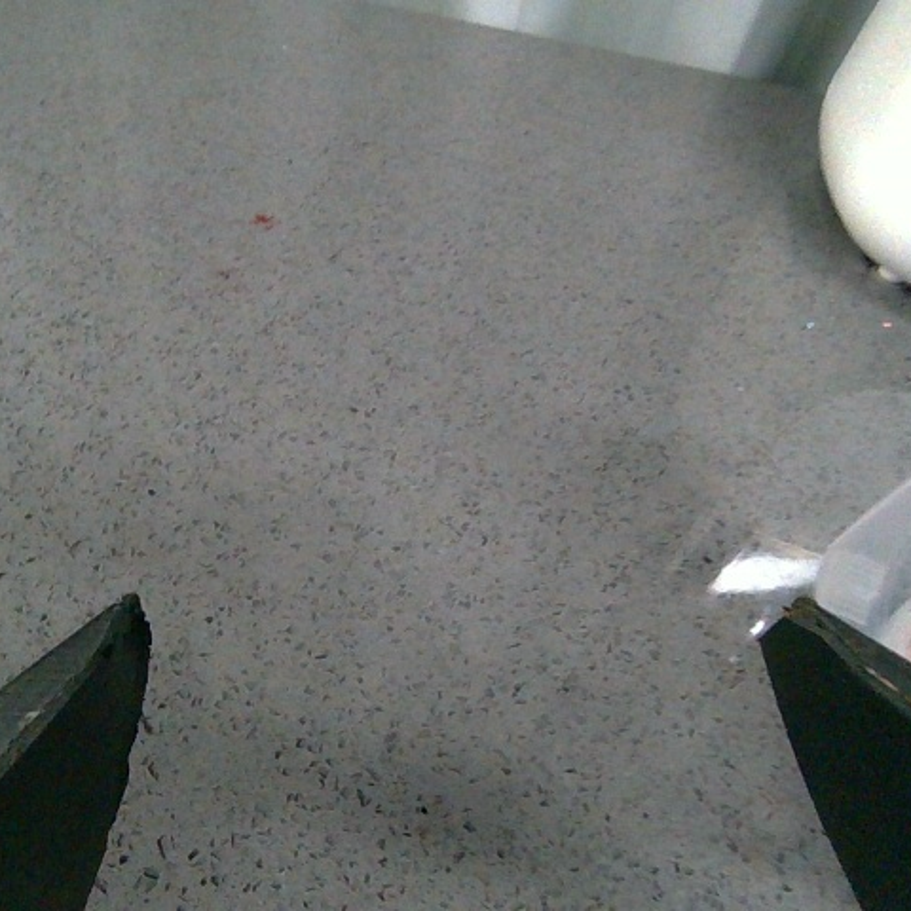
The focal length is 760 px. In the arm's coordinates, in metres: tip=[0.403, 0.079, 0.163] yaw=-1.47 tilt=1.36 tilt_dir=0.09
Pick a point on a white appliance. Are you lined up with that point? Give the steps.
White appliance: pixel (910, 105)
Going straight down, the gripper lands at: (396, 898)
Offset right in the picture ~ 0.206 m
Offset up in the picture ~ 0.271 m
Picture right, in the arm's axes = (cos(yaw), sin(yaw)) = (cos(-1.47), sin(-1.47)) = (0.101, -0.995)
Picture up, in the arm's axes = (-sin(yaw), cos(yaw)) = (0.995, 0.101)
Move = offset right * picture right + offset up * picture up = 0.206 * (0.101, -0.995) + 0.271 * (0.995, 0.101) = (0.290, -0.178) m
Goal = tip + move = (0.403, 0.079) + (0.290, -0.178) = (0.693, -0.099) m
Distance to move = sqrt(0.290**2 + (-0.178)**2) = 0.340 m
Lined up (within 0.02 m)? 0.340 >= 0.02, so no
